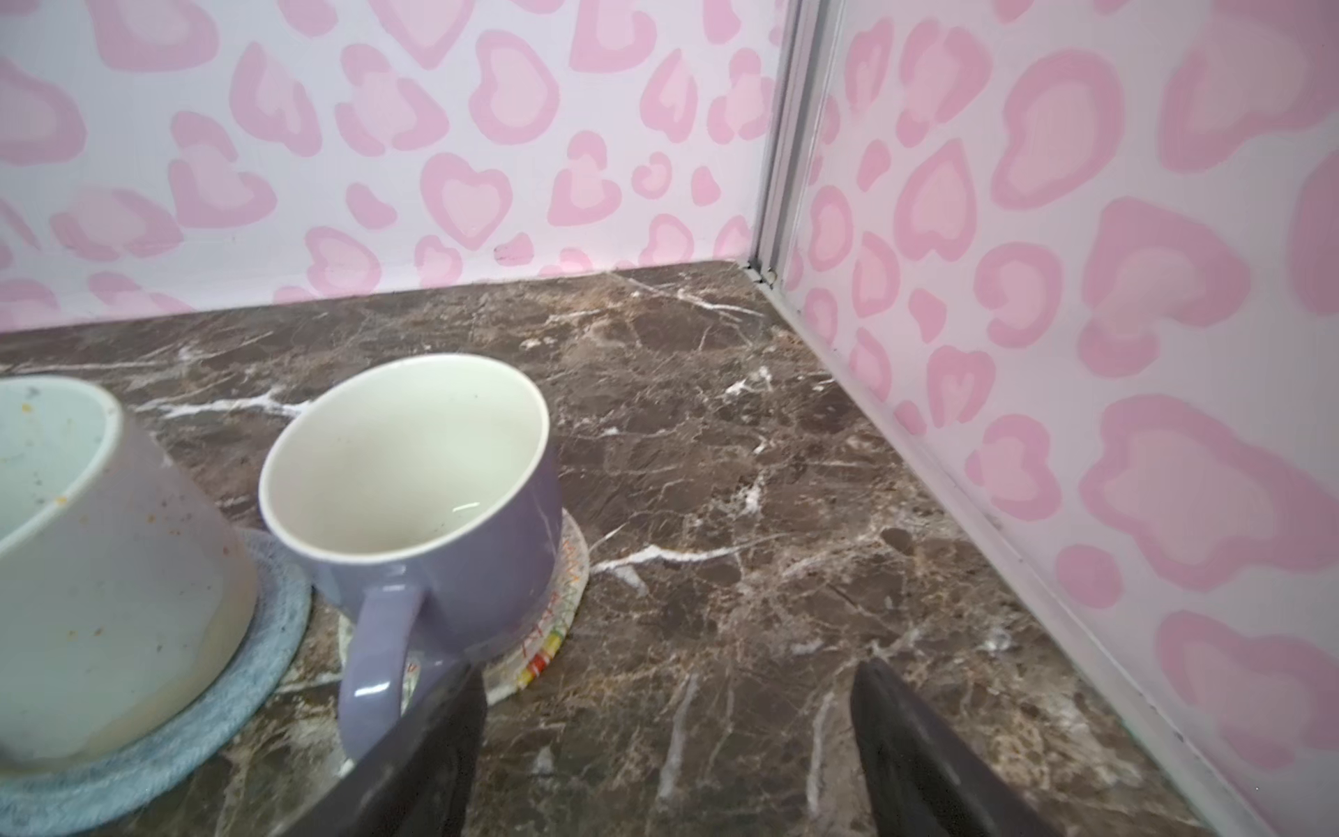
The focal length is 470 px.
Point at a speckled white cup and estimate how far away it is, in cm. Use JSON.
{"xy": [127, 573], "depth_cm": 13.9}
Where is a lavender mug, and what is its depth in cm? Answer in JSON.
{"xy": [411, 501], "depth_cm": 21.1}
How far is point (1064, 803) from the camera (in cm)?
17.2
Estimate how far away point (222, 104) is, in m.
0.332
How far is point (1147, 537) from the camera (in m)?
0.241
